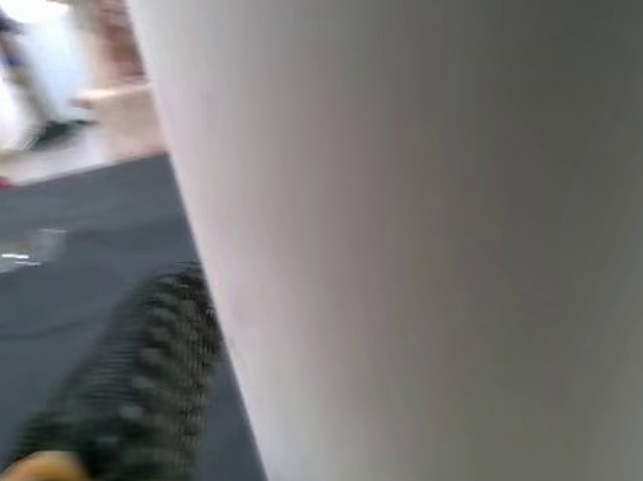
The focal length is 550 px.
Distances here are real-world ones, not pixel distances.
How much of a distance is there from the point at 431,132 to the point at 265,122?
13mm

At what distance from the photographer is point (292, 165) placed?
0.151 feet

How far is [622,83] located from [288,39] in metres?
0.024

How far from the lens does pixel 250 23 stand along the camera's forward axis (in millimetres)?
42

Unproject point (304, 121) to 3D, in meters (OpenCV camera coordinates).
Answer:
(-0.001, -0.009, 0.043)

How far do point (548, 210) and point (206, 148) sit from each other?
0.100 feet

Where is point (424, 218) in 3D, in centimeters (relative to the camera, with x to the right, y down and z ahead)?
(0.8, -0.2, 4.5)

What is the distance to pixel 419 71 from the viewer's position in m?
0.040

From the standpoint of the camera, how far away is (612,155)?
43 millimetres

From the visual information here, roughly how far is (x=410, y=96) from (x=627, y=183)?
0.062ft

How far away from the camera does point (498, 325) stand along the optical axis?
4.9cm

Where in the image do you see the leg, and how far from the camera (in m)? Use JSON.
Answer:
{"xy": [439, 230], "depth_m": 0.045}

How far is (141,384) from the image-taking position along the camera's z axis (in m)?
0.064

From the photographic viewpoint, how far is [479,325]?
49 mm

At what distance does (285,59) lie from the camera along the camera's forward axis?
0.136 ft
